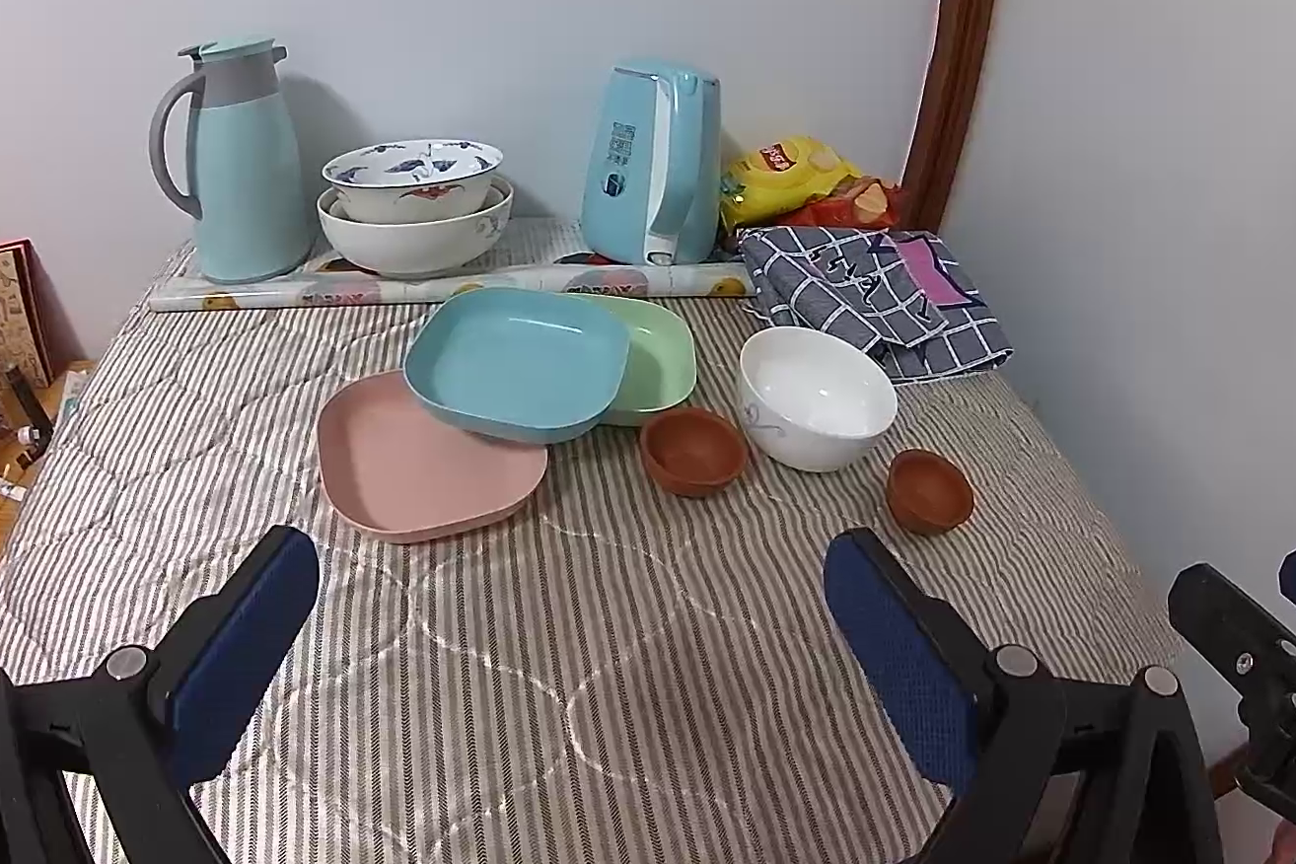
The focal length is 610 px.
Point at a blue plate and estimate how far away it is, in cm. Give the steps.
Location: (520, 365)
Edge pixels: (412, 345), (621, 382)
Apparent size = sqrt((621 - 412)**2 + (382 - 345)**2) = 212 px
True size ~ 14.4 cm
Distance = focal length * true size / apparent size = 610 * 14.4 / 212 = 41.4 cm
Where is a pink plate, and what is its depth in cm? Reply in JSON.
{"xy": [404, 476], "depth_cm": 37.8}
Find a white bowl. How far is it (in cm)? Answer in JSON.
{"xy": [816, 401], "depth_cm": 43.8}
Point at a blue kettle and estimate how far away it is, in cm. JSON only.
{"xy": [651, 196], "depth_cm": 55.4}
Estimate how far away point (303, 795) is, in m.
0.211
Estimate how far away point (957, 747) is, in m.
0.057
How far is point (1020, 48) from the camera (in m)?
0.529
